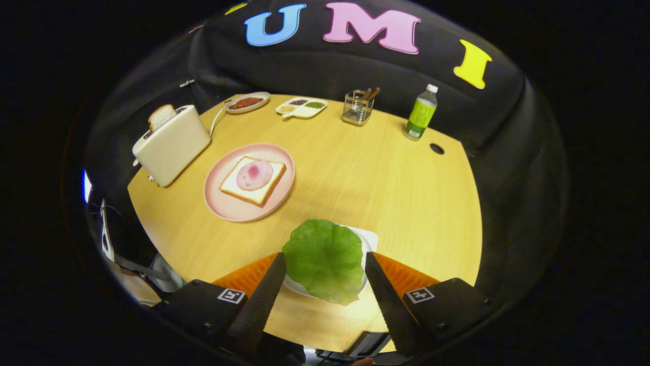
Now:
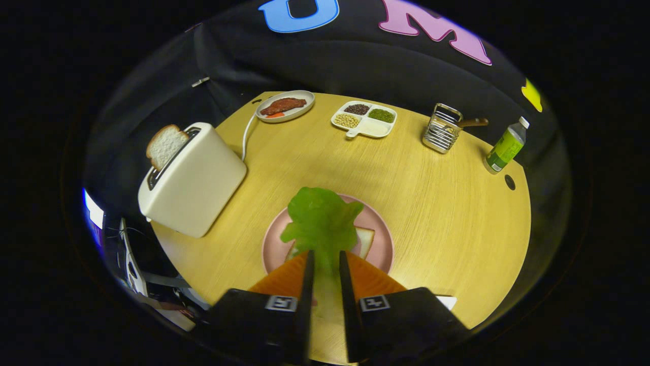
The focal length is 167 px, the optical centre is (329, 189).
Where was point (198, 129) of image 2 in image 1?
[184, 108]
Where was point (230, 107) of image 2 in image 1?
[206, 106]
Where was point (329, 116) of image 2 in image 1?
[275, 107]
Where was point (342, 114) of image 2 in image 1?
[285, 105]
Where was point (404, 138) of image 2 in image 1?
[328, 117]
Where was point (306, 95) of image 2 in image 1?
[264, 95]
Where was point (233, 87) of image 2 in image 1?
[211, 90]
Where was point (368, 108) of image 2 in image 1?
[307, 101]
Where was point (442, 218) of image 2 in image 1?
[347, 163]
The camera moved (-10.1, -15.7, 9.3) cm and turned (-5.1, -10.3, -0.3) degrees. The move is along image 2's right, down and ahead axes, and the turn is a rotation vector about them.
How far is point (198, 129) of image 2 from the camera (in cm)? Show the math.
Same point in image 1: (184, 108)
Lens distortion: too large to triangulate
Depth ≈ 20.8 cm
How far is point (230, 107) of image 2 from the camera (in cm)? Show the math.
Same point in image 1: (206, 106)
Lens distortion: too large to triangulate
Depth ≈ 74.1 cm
